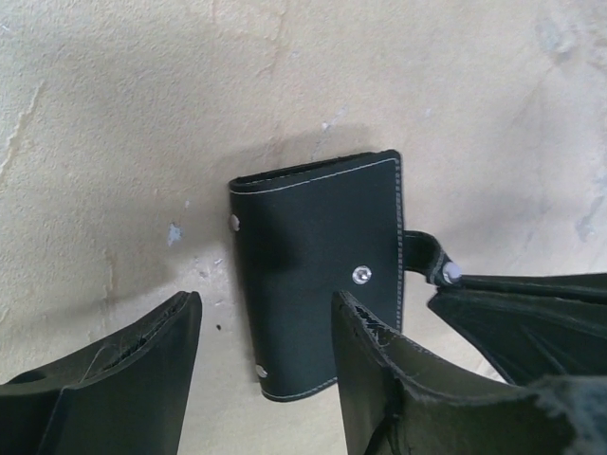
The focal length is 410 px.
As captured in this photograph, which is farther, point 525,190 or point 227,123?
point 525,190

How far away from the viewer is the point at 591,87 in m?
0.29

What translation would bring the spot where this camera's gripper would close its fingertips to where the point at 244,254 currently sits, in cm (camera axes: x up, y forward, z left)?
(1.6, 1.4, 0.9)

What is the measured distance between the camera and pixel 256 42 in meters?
0.15

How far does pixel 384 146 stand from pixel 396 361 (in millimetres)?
135

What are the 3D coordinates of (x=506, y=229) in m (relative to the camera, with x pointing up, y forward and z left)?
(-0.002, 0.280, -0.137)

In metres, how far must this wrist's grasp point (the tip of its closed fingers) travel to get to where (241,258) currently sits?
0.02

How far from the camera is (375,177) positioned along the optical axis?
0.578 feet

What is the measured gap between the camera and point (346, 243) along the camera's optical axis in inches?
6.93

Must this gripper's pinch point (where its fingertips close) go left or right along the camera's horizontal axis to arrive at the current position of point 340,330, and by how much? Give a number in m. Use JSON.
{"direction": "right", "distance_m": 0.026}

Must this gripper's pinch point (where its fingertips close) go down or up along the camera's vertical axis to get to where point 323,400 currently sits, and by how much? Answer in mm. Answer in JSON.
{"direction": "down", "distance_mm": 71}

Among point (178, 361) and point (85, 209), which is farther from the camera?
point (85, 209)

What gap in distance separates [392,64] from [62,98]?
0.14 meters

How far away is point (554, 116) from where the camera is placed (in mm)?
272

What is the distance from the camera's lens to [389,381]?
72mm

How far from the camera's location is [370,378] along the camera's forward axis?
0.280 ft

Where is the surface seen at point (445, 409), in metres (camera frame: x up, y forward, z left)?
(-0.021, 0.047, -0.016)

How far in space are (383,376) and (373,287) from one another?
116mm

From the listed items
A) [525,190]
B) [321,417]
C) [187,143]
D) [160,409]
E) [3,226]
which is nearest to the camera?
[160,409]

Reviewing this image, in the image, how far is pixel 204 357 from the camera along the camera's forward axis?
6.94 inches

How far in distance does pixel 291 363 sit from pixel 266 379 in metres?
0.01

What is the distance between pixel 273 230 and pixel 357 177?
4.3 centimetres

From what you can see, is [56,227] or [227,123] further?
[227,123]

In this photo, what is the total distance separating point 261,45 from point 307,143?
4.3 cm

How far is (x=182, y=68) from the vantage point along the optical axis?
0.14 meters

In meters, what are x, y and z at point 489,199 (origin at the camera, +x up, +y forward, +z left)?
(0.017, 0.259, -0.116)

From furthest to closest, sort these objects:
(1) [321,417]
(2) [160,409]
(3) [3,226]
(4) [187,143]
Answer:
(1) [321,417]
(4) [187,143]
(3) [3,226]
(2) [160,409]
